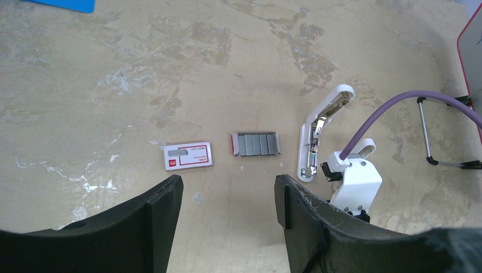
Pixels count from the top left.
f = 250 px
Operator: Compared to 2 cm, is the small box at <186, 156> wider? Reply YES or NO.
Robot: YES
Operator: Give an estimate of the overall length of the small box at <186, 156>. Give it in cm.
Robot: 6.8 cm
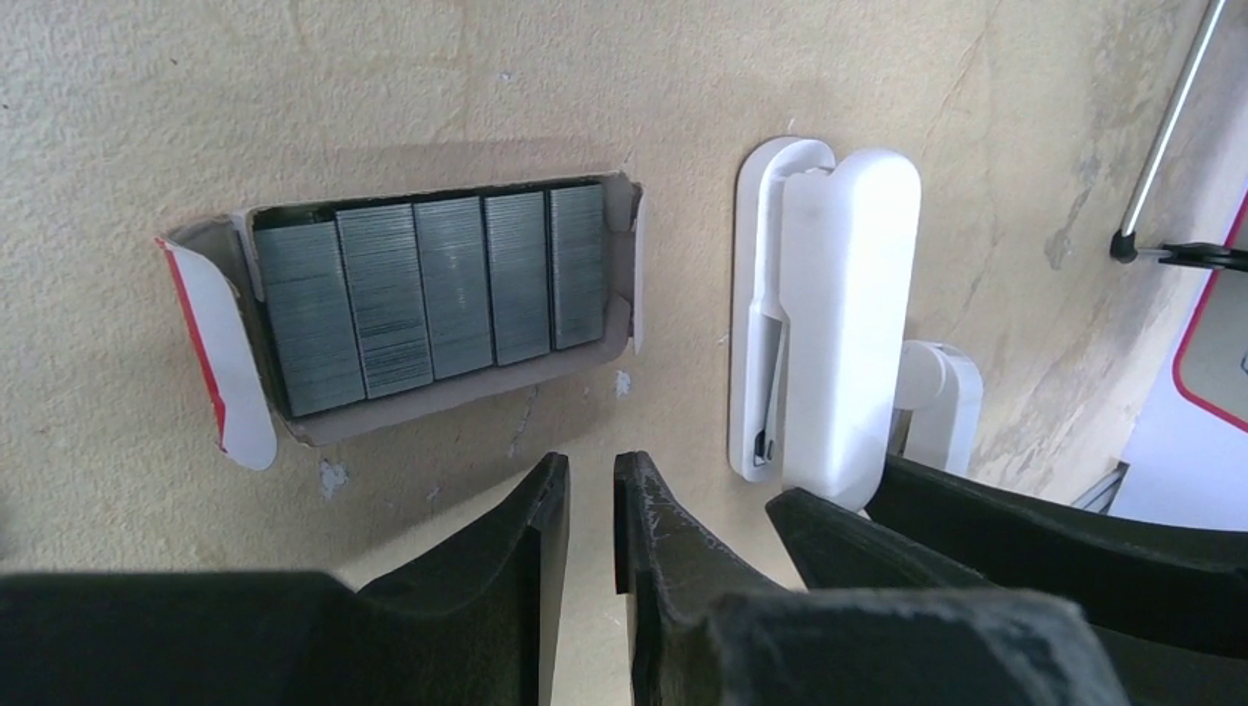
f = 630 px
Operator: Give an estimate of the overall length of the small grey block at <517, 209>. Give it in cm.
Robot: 3.4 cm
